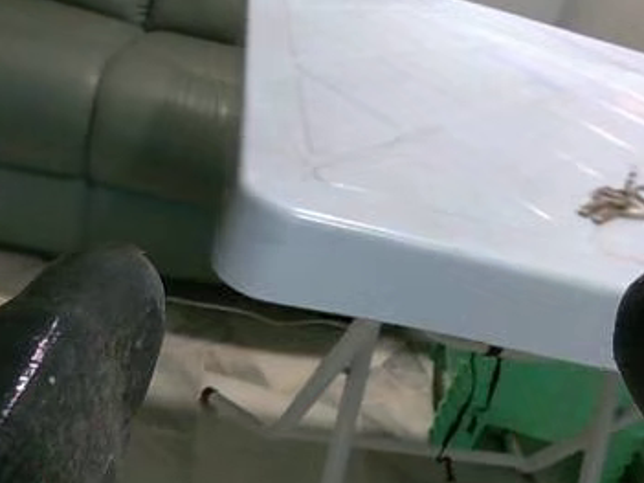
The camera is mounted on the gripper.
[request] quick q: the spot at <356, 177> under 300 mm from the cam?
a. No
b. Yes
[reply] a
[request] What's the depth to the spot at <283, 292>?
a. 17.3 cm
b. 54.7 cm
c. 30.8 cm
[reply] c
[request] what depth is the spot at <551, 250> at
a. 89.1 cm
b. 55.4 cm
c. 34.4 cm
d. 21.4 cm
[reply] c
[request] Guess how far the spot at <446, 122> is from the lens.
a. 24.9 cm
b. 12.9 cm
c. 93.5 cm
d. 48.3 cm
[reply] d
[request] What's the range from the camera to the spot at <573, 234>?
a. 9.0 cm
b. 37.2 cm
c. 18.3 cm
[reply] b
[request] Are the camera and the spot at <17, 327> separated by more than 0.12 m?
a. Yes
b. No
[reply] b
